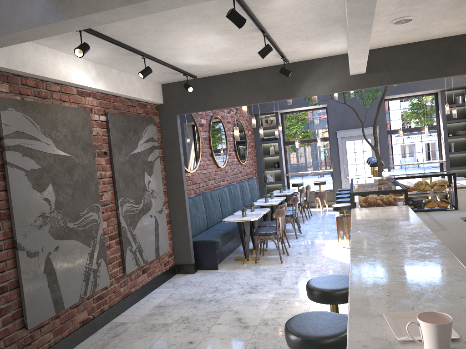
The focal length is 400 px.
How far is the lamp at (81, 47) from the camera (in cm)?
343.0
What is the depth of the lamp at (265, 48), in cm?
408.9
